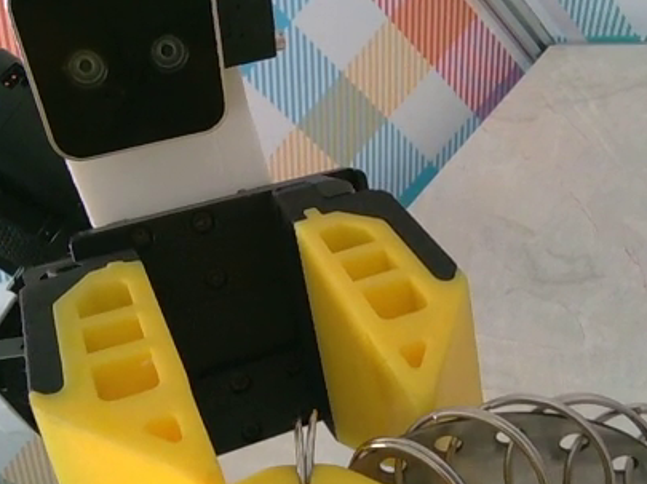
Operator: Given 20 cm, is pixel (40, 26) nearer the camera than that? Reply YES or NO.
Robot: YES
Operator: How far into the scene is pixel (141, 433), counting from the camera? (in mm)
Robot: 95 mm.
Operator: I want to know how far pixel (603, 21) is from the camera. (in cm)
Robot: About 71.5 cm.
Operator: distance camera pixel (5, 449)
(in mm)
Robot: Somewhere near 796 mm.
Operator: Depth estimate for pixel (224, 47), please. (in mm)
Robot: Maybe 151 mm.
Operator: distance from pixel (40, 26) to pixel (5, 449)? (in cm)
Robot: 82.4 cm
